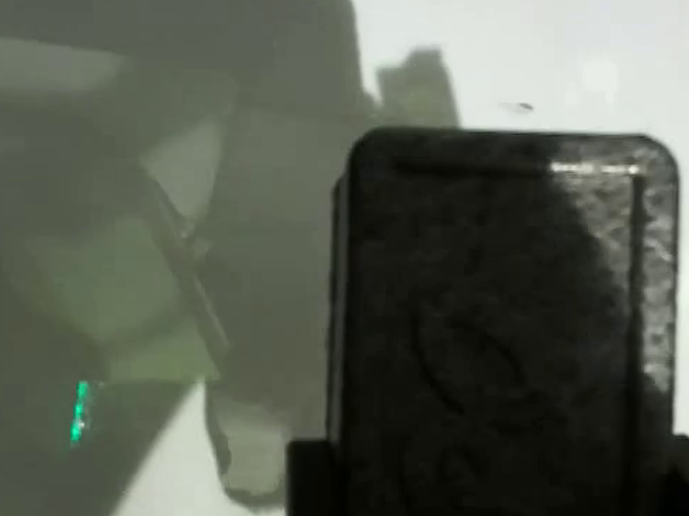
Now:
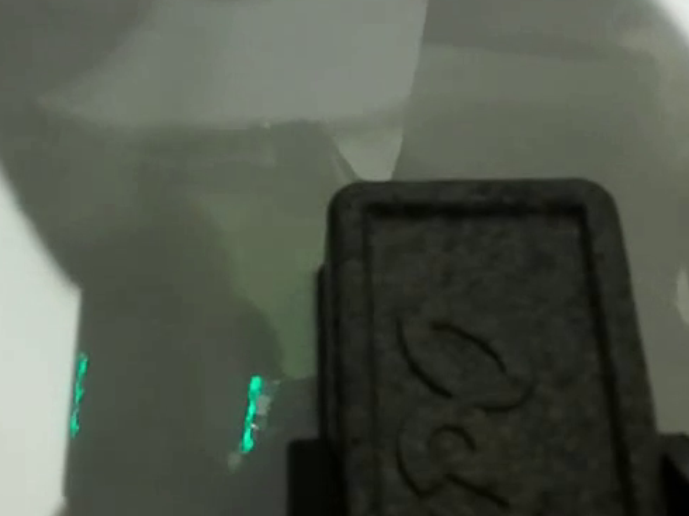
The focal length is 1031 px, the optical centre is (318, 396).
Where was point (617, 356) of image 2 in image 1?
moved
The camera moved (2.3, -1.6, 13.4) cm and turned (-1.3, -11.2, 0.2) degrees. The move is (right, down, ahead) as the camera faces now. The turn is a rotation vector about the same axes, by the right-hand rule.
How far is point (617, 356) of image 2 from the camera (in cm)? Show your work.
In image 1: it moved, so can't triangulate
Depth by eye ~ 16.1 cm
